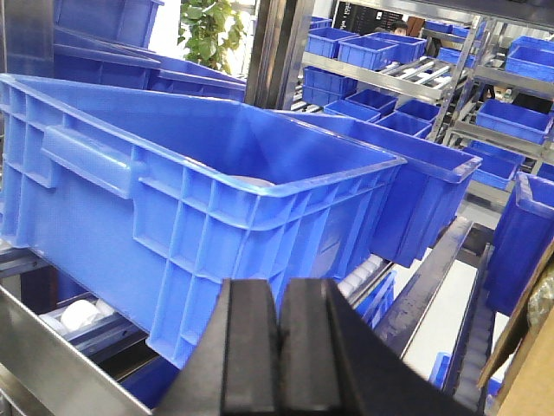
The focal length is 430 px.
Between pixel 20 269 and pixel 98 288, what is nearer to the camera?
pixel 98 288

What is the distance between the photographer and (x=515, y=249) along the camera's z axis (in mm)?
623

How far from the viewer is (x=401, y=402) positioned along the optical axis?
0.069 meters

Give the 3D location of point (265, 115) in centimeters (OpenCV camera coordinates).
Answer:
(-1.8, -13.9, 74.7)

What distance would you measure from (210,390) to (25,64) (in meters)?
0.547

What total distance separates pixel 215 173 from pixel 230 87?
839mm

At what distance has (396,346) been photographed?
43.0 cm

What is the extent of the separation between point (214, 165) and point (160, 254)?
41.4 cm

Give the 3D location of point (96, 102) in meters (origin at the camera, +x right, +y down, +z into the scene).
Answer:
(-0.209, -0.109, 0.508)

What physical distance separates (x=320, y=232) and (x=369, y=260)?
11.37 inches

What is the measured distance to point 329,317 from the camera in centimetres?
10.0

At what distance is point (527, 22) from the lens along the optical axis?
83.9 centimetres

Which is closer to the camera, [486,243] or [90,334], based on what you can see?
[90,334]

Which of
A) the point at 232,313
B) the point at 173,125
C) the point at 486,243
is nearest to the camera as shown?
the point at 232,313

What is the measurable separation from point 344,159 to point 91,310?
1.412ft

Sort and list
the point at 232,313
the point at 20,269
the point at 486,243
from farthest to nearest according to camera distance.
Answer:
the point at 486,243 → the point at 20,269 → the point at 232,313

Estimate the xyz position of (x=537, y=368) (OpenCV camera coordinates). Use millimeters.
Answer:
(189, 125, 316)

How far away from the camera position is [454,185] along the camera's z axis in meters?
0.651

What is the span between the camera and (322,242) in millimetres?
447

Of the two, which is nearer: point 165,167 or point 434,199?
point 165,167

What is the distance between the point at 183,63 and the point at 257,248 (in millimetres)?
1127

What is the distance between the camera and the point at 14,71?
499 millimetres

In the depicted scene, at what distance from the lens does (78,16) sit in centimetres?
117.8
